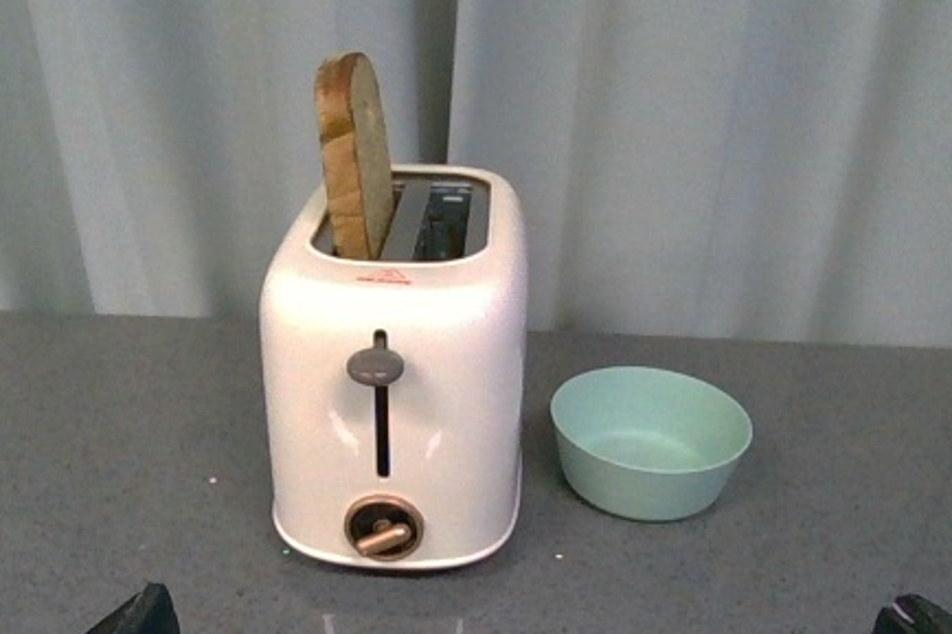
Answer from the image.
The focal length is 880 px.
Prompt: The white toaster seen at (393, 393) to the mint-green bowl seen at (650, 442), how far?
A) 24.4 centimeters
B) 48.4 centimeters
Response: A) 24.4 centimeters

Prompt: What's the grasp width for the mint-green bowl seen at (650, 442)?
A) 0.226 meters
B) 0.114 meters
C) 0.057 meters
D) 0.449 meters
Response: B) 0.114 meters

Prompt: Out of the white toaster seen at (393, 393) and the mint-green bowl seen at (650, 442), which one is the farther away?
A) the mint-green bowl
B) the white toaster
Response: A) the mint-green bowl

